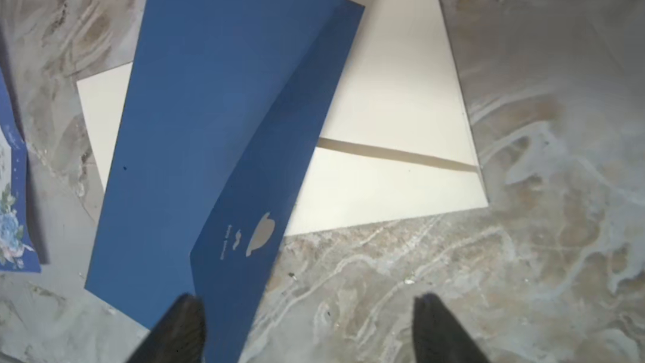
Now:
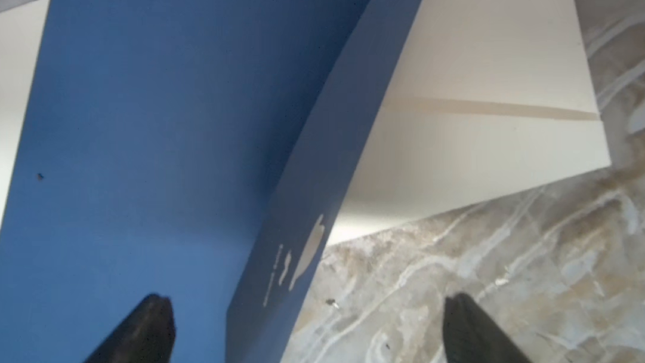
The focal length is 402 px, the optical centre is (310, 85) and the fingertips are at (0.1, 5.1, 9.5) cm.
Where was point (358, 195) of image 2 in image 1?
[308, 204]
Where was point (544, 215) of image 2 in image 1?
[441, 237]
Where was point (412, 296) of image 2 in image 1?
[345, 281]
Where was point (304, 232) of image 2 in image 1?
[253, 221]
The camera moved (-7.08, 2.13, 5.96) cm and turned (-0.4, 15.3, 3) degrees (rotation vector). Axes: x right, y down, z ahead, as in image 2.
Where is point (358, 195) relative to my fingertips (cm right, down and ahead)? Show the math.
Same point in image 1: (308, 204)
Lens distortion: small
With the camera's turn undone = (308, 204) rotated by (0.4, -15.3, -3) degrees = (205, 208)
Disparity in x = 205 - 358 = -153 px
Pixels from centre = 205 - 310 = -105 px
Depth = (focal length * move right - pixels from centre * move ahead) / disparity = (402 * (-7.08) - (-105) * 5.96) / (-153) = (-2846.16 - (-625.8)) / (-153) = -2220.36 / (-153) = 14.5 cm
Right of the camera ≈ 1.7 cm
Down from the camera ≈ 3.7 cm
From the fingertips = (right, down, depth) - fingertips = (1.7, 3.7, 14.5) - (0.1, 5.1, 9.5) = (1.6, -1.4, 5.0) cm
Between the fingers? no
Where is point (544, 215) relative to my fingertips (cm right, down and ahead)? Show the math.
Same point in image 1: (441, 237)
Lens distortion: small
With the camera's turn undone = (441, 237) rotated by (0.4, -15.3, -3) degrees = (336, 222)
Disparity in x = 336 - 544 = -208 px
Pixels from centre = 336 - 310 = 26 px
Depth = (focal length * move right - pixels from centre * move ahead) / disparity = (402 * (-7.08) - 26 * 5.96) / (-208) = (-2846.16 - 154.96) / (-208) = -3001.12 / (-208) = 14.4 cm
Right of the camera ≈ 8.4 cm
Down from the camera ≈ 4.3 cm
From the fingertips = (right, down, depth) - fingertips = (8.4, 4.3, 14.4) - (0.1, 5.1, 9.5) = (8.3, -0.8, 4.9) cm
Between the fingers? no
